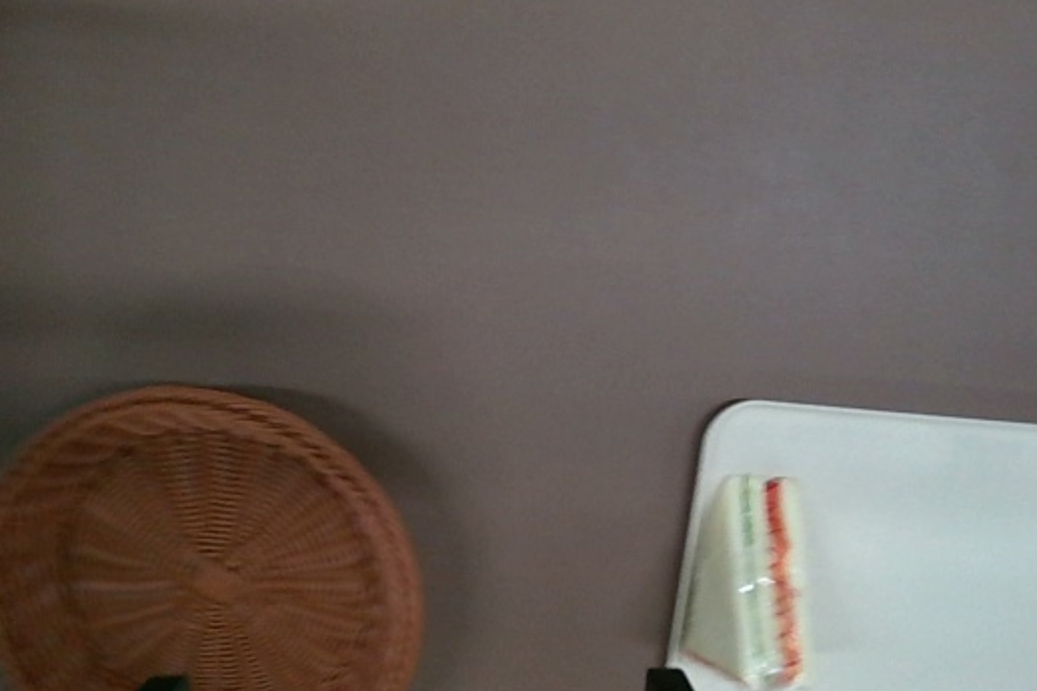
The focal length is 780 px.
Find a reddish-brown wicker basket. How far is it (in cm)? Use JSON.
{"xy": [197, 585], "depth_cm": 54.9}
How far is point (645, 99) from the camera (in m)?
0.487
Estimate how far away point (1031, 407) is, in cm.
54.1
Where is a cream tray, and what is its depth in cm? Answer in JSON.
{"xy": [993, 593], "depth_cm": 57.5}
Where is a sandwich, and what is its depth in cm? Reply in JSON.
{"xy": [753, 585], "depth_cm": 53.2}
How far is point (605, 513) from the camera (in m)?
0.557
